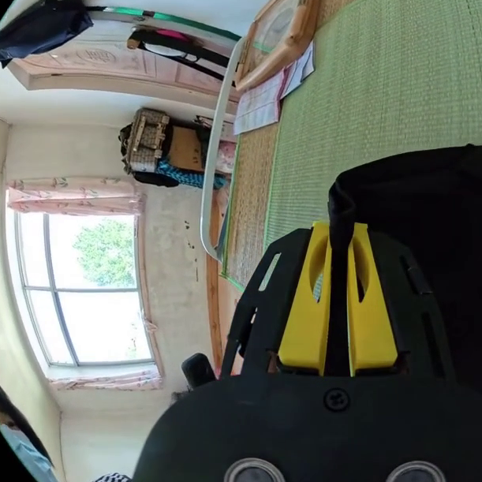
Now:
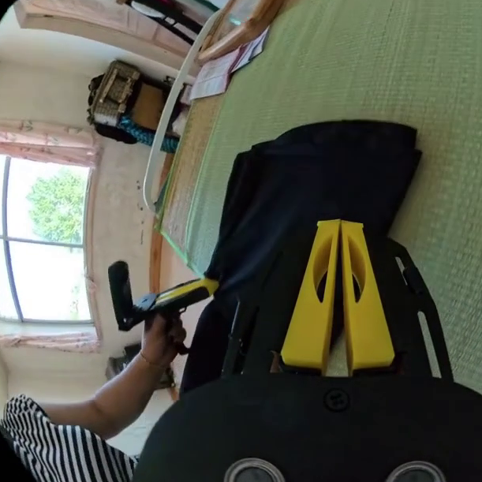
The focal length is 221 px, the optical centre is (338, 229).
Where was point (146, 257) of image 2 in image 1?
[203, 293]
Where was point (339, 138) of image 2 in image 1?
[473, 164]
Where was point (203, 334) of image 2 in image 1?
hidden
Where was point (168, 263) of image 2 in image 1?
[226, 296]
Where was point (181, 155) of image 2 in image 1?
[238, 195]
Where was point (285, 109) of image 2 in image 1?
[375, 131]
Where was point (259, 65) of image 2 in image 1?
[316, 85]
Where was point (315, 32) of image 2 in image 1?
[381, 40]
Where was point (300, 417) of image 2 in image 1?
on the gripper
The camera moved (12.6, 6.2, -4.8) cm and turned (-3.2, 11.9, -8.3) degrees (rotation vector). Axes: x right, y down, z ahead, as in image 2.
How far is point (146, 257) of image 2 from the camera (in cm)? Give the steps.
In image 1: (203, 293)
Lens distortion: too large to triangulate
Estimated depth ~ 267.0 cm
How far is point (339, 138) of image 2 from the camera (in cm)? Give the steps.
In image 1: (473, 164)
Lens distortion: too large to triangulate
Estimated depth ~ 31.5 cm
